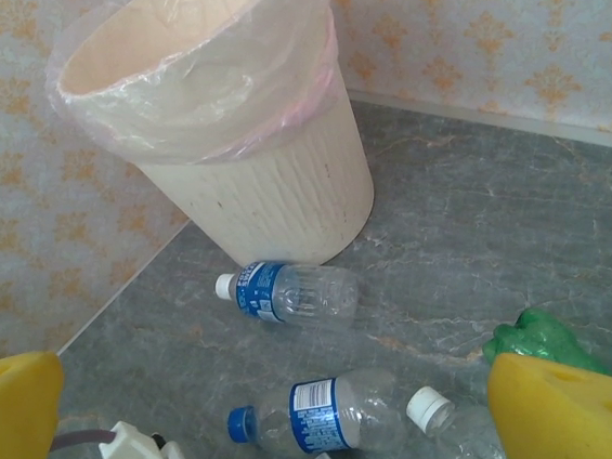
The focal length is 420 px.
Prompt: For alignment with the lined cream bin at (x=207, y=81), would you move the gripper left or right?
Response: left

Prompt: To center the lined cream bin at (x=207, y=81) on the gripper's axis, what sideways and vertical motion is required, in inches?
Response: left by 2.0 inches, up by 1.0 inches

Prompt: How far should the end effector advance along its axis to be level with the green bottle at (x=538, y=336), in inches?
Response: roughly 6.6 inches

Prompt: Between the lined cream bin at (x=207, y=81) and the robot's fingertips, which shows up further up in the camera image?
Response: the lined cream bin at (x=207, y=81)

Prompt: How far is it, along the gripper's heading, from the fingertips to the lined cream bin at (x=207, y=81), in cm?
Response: roughly 25.2 centimeters

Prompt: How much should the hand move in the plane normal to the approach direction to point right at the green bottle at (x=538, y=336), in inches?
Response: right by 7.6 inches, down by 5.6 inches

